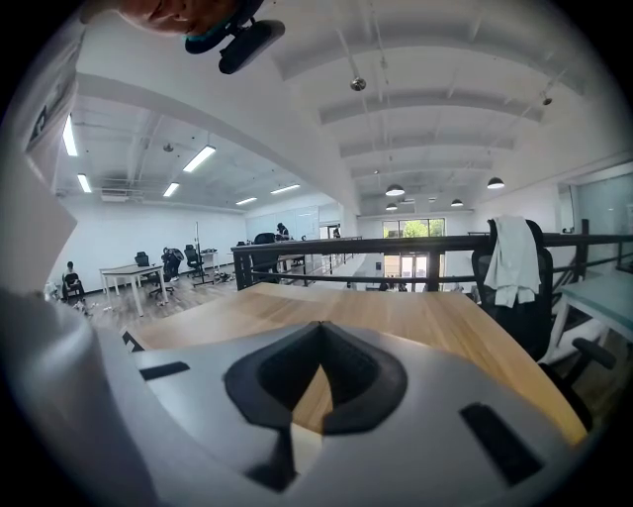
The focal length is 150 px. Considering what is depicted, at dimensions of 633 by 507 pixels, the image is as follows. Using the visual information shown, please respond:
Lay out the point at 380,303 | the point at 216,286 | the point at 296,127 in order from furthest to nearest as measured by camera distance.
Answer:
1. the point at 216,286
2. the point at 296,127
3. the point at 380,303

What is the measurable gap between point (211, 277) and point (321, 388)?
4.98m

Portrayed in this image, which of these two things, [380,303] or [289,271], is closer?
[380,303]

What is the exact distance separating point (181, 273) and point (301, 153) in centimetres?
581.4

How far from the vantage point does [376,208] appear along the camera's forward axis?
18.349ft

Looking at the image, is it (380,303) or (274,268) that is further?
(274,268)

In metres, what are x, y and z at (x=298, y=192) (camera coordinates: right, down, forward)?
(-0.806, -2.189, 5.356)

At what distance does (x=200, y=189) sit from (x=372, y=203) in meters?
6.70

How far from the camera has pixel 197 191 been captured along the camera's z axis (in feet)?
14.48

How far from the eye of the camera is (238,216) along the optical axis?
19.434ft

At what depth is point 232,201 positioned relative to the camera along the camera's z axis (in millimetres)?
5618

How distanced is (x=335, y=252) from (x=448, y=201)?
20.968 ft

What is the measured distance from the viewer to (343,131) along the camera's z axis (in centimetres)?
294.3

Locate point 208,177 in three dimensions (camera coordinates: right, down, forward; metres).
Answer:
(-3.774, -2.477, 4.065)

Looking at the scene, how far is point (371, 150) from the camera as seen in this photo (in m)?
3.47

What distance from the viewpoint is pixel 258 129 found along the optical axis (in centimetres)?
133.0

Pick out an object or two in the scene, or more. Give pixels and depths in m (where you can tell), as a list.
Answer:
- white cloth [514,260]
- black railing [396,247]: 0.735 m
- bare table [415,323]: 0.395 m

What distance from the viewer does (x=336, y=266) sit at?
3.92 meters
